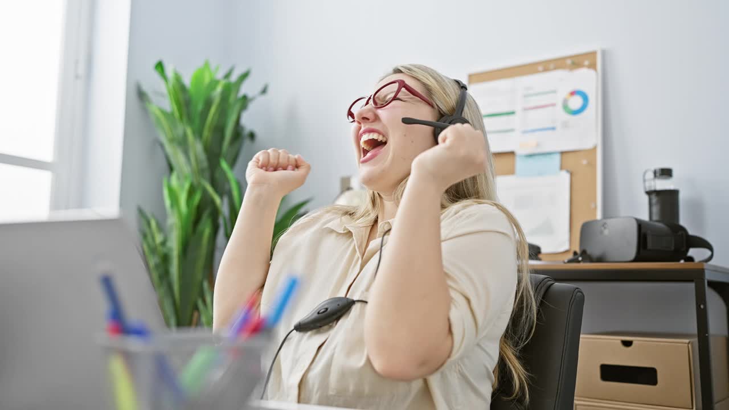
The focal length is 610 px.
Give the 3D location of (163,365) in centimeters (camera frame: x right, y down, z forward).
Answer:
(-12, 10, 37)

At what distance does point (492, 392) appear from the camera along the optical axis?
1021 mm

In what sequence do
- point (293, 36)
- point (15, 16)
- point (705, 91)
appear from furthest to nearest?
point (293, 36) → point (15, 16) → point (705, 91)

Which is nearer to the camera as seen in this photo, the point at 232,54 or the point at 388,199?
the point at 388,199

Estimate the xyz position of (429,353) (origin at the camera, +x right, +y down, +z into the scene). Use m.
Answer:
(0.08, 0.19, 0.79)

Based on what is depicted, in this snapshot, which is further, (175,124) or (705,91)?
(175,124)

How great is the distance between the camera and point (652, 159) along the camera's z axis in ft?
7.82

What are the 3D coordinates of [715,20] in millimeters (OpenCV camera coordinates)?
(1317, -694, 2305)

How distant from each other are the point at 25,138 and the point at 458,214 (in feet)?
8.29

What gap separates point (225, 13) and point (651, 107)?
244 cm

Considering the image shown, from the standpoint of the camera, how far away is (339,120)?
322 cm

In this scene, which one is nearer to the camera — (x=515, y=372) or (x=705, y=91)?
(x=515, y=372)

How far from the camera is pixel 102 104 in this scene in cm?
303

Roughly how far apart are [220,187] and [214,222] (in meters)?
0.19

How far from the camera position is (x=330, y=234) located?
1.21 meters

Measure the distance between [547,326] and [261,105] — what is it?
2.76 metres

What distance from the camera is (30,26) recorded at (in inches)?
113

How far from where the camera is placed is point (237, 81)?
122 inches

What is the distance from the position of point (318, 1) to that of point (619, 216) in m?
1.98

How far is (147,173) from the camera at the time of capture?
10.2ft

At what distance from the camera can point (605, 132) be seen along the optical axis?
2.49 meters

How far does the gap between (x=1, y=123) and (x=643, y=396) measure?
278cm

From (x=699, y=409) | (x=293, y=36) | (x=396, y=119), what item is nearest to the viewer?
(x=396, y=119)
